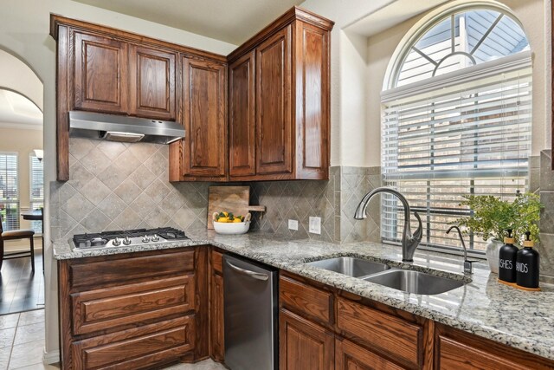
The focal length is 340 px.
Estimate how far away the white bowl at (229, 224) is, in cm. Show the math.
Opposite edges: (212, 221), (250, 224)
True span ≈ 31.5 cm
Span in pixels = sqrt((250 - 212)^2 + (224 - 221)^2) = 38 px
Depth = focal length * true span / span in pixels = 340 * 31.5 / 38 = 281.8 cm
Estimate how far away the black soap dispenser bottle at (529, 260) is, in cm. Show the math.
Opposite edges: (527, 231), (527, 290)
True span ≈ 22.5 cm
Span in pixels = 290 - 231 = 59 px
Depth = focal length * true span / span in pixels = 340 * 22.5 / 59 = 129.7 cm
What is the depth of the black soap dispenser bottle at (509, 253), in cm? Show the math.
Opposite edges: (510, 229), (506, 283)
True span ≈ 22.2 cm
Span in pixels = sqrt((510 - 506)^2 + (283 - 229)^2) = 54 px
Depth = focal length * true span / span in pixels = 340 * 22.2 / 54 = 139.8 cm
